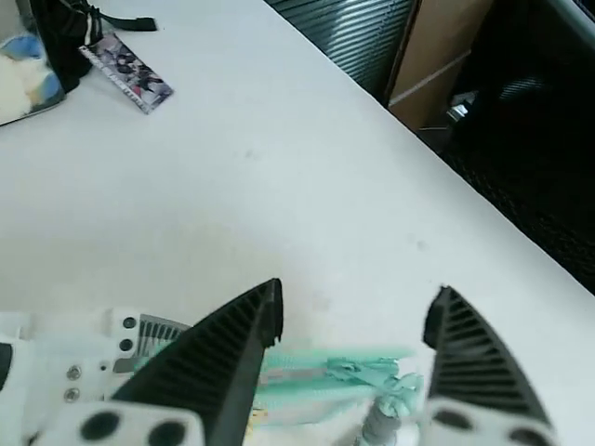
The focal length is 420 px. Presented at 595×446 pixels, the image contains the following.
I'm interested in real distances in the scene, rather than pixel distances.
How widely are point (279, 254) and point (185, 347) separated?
0.344m

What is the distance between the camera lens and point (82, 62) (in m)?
0.480

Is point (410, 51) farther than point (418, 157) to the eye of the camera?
Yes

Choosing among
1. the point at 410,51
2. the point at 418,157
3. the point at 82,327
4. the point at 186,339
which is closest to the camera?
the point at 186,339

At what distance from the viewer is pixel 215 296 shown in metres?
0.400

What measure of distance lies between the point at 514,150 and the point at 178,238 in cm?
54.6

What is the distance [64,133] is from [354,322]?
1.212 feet

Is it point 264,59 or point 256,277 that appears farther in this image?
point 264,59

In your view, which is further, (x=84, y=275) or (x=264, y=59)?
(x=264, y=59)

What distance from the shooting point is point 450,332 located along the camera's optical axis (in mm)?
103

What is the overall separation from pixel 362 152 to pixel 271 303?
0.437 metres

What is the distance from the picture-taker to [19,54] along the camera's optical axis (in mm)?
404

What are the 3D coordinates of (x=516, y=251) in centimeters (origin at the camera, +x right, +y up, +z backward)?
(25.0, -3.4, -50.5)

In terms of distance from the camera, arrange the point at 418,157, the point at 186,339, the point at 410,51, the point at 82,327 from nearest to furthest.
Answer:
the point at 186,339 → the point at 82,327 → the point at 418,157 → the point at 410,51

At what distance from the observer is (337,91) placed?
58.4cm

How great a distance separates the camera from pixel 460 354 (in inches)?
3.76

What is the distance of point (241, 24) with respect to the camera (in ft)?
2.016

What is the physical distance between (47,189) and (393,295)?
0.368 meters

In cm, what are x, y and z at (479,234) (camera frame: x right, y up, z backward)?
(20.6, -1.4, -50.7)

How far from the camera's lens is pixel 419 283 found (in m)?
0.458

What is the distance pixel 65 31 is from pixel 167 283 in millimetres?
290

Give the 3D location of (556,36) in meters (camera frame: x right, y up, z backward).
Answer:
(0.292, 0.220, -0.494)

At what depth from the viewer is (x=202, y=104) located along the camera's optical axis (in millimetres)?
519
